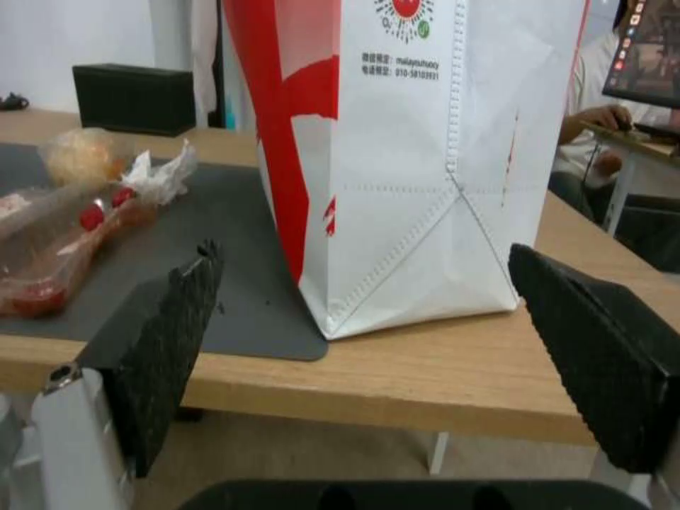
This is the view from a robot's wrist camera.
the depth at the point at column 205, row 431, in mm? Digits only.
1118
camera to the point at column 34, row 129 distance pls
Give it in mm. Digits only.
697
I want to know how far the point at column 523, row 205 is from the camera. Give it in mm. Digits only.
289
